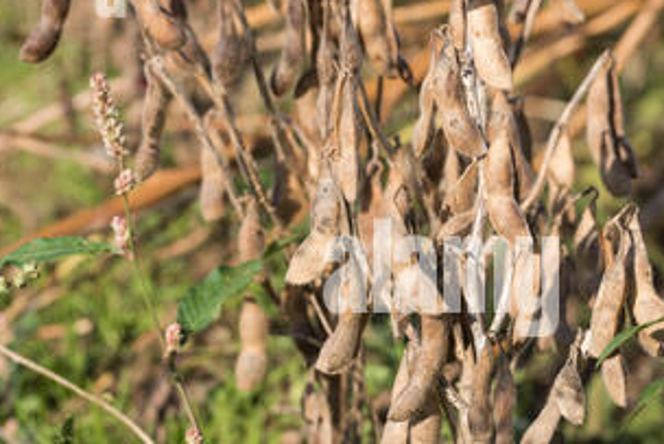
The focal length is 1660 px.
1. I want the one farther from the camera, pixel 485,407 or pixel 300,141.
pixel 300,141
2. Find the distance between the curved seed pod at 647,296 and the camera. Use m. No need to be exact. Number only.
0.54
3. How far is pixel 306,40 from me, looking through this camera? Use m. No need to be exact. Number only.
0.60
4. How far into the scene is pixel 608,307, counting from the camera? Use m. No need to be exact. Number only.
0.53
